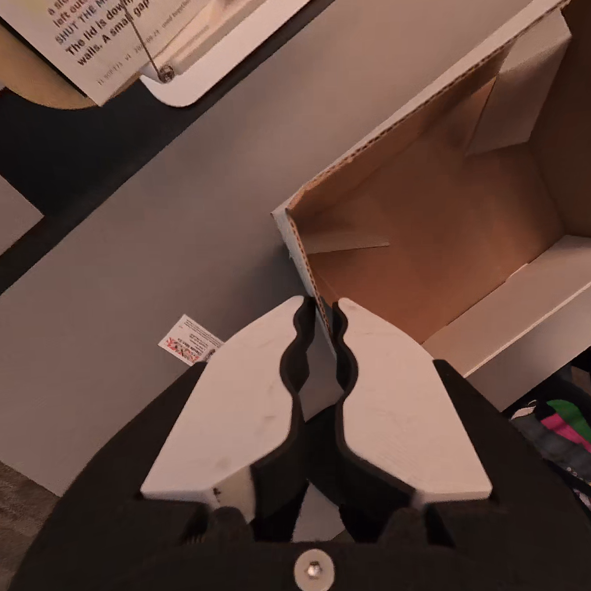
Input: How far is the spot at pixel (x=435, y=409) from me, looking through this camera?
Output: roughly 3.0 inches
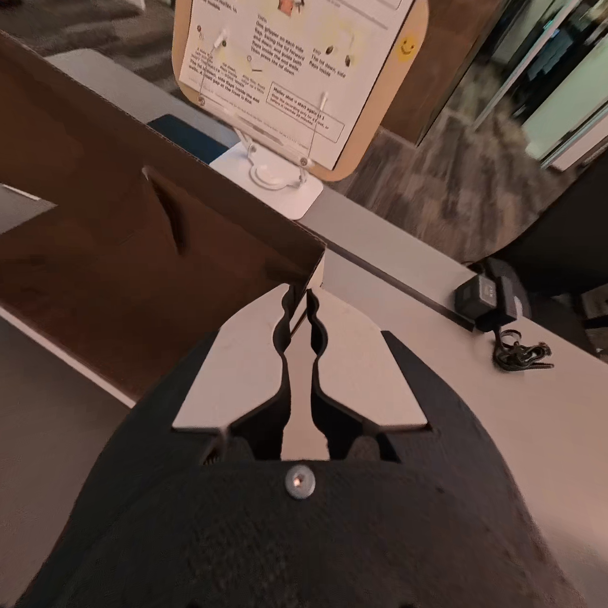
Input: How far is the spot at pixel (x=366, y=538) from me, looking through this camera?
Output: roughly 1.7 inches
